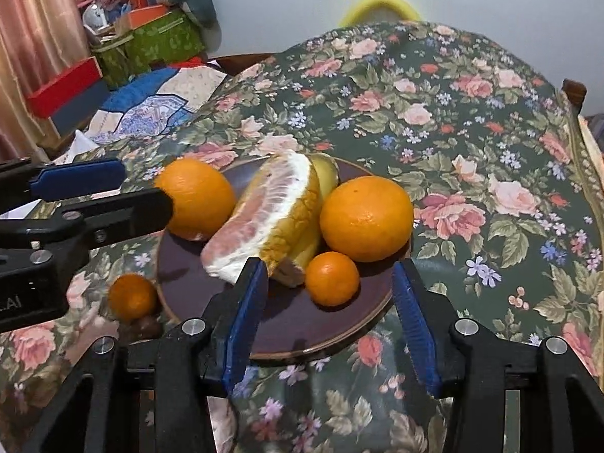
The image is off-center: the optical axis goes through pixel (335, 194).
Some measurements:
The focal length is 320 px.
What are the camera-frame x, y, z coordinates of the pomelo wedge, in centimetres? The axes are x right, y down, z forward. [-3.8, 2.2, 17.6]
